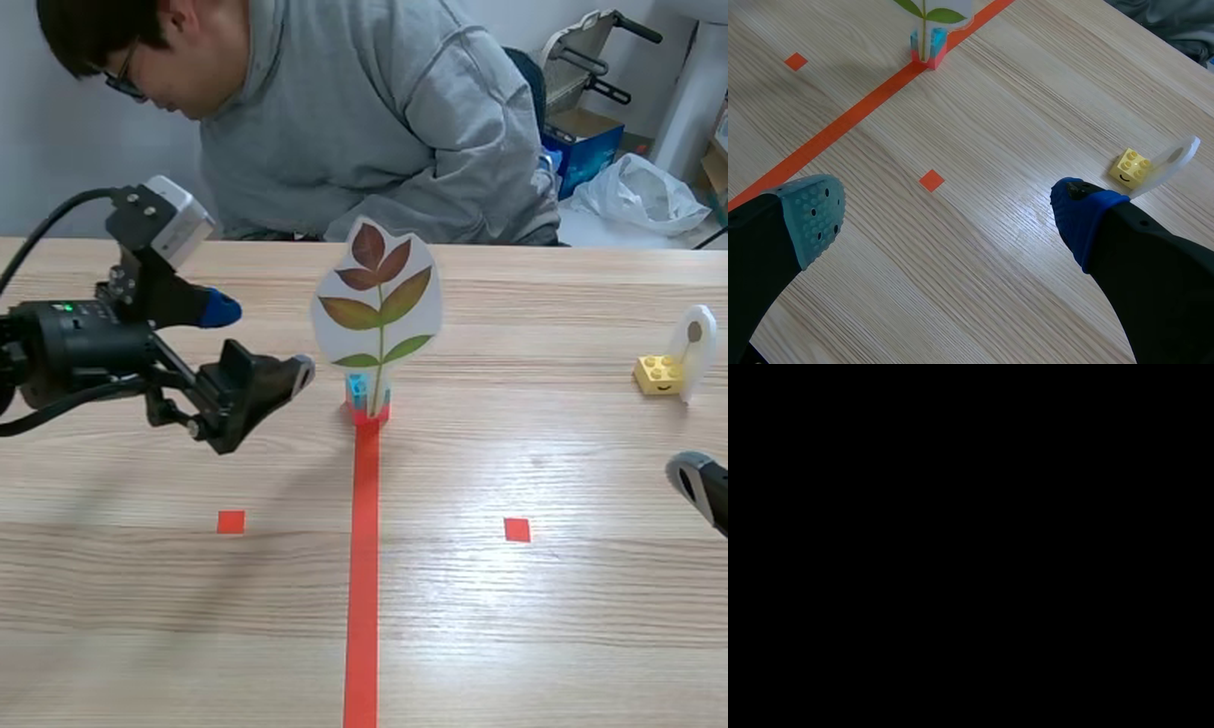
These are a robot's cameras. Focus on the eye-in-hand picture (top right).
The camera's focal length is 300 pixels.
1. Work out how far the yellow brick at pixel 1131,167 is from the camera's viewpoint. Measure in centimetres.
34.1
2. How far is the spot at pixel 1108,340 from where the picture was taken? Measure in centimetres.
28.5
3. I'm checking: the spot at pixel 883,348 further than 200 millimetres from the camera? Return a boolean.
true
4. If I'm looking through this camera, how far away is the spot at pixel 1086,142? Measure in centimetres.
36.4
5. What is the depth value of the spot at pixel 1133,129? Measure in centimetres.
38.2
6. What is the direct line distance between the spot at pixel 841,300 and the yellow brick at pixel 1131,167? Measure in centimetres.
33.3
